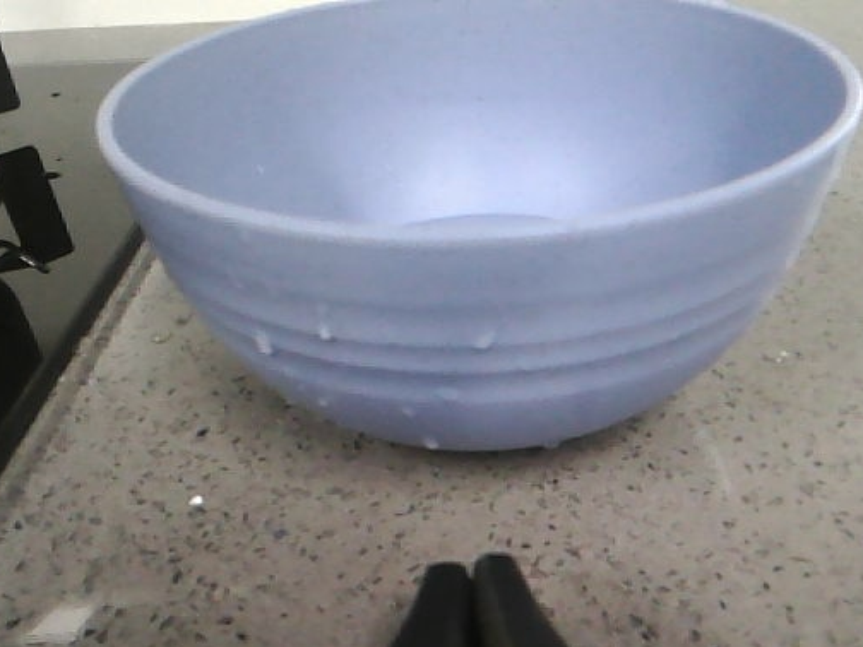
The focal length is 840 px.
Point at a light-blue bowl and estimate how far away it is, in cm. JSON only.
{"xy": [620, 154], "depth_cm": 23.1}
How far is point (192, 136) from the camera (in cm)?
19.5
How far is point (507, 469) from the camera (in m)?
0.184
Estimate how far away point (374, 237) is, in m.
0.116
